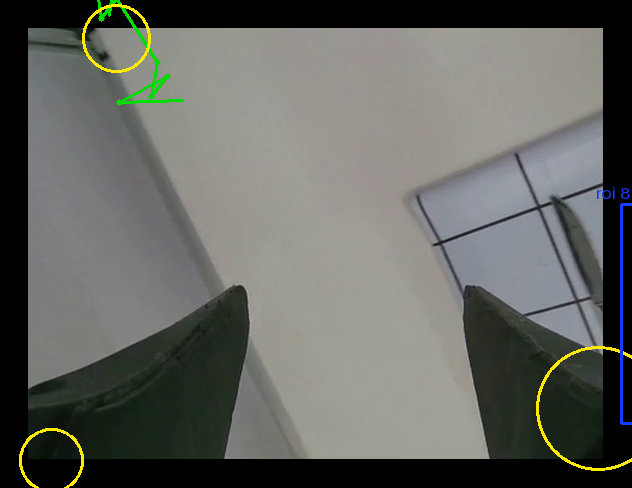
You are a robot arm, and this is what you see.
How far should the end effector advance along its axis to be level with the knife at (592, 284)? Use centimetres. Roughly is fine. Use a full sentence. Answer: Along the tool axis, the knife at (592, 284) sits beyond the tool tip by 12 centimetres.
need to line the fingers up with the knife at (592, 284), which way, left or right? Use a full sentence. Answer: In this image, the knife at (592, 284) sits on the gripper's right.
